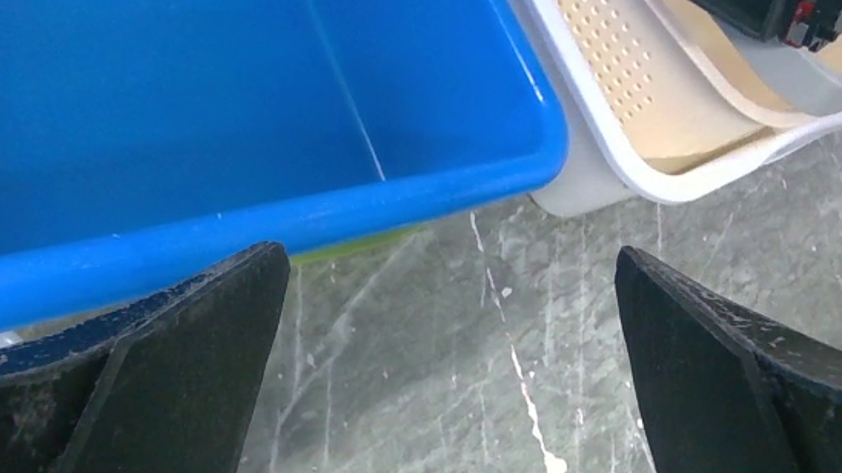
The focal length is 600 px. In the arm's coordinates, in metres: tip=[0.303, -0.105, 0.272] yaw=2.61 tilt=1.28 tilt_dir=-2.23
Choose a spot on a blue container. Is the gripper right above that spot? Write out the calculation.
Blue container: at (254, 37)
Where the gripper would land: (320, 361)
Offset right in the picture ~ -0.068 m
Offset up in the picture ~ 0.186 m
Picture right, in the arm's axes = (cos(yaw), sin(yaw)) = (cos(2.61), sin(2.61)) = (-0.862, 0.507)
Picture up, in the arm's axes = (-sin(yaw), cos(yaw)) = (-0.507, -0.862)
Move = offset right * picture right + offset up * picture up = -0.068 * (-0.862, 0.507) + 0.186 * (-0.507, -0.862) = (-0.036, -0.195) m
Target = tip + move = (0.303, -0.105) + (-0.036, -0.195) = (0.267, -0.300) m
Length of the move = sqrt((-0.036)**2 + (-0.195)**2) = 0.198 m
Lined up (within 0.02 m)? 0.198 >= 0.02, so no
